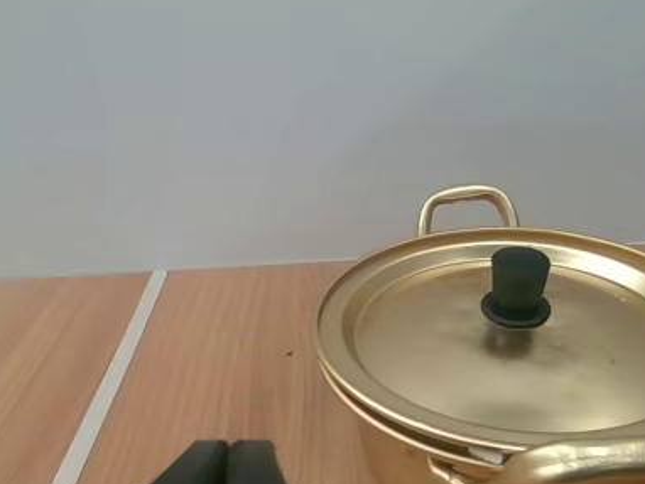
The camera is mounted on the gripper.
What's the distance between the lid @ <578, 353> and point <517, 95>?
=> 9.1 inches
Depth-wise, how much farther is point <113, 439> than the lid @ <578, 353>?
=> 3.2 inches
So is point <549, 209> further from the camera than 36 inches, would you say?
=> no
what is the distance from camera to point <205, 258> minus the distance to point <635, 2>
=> 3.6 inches
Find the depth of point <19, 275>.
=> 20.1 inches
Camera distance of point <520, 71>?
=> 16.9 inches
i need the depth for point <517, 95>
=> 17.2 inches
